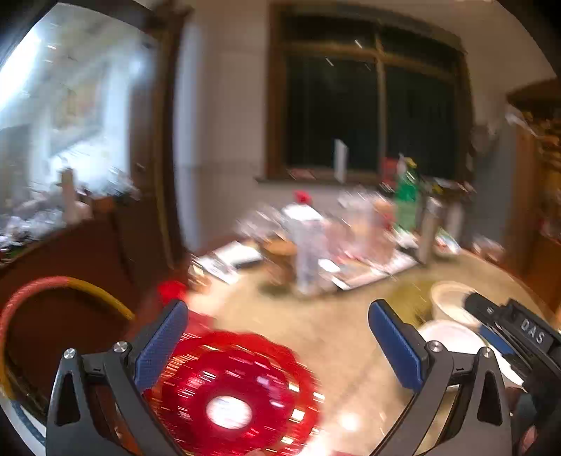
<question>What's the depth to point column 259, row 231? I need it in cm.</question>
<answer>Maybe 75.1 cm.</answer>
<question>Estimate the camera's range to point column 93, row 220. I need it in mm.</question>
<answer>I'd estimate 764 mm.</answer>
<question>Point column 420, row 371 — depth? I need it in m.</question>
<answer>About 0.057 m from the camera.</answer>
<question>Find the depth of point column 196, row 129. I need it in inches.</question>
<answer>It's 60.5 in away.</answer>
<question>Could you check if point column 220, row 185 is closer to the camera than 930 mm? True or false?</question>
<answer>False.</answer>
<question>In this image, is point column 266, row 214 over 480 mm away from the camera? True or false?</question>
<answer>True.</answer>
